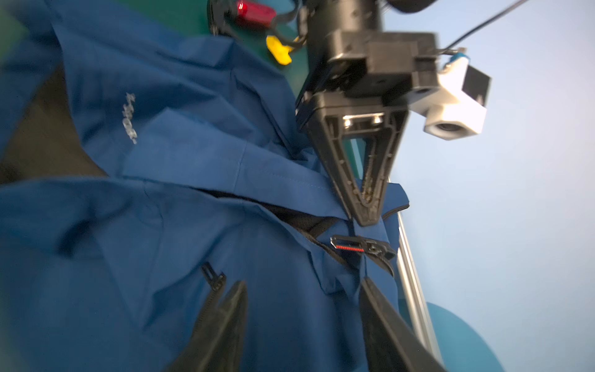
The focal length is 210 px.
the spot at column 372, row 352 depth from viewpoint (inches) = 2.6
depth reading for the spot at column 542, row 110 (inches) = 15.4
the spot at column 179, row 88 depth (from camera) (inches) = 9.0
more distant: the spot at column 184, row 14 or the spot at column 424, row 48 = spot at column 184, row 14
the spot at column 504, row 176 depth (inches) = 16.4
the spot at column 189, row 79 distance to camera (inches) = 10.2
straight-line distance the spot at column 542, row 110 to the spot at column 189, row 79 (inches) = 24.1
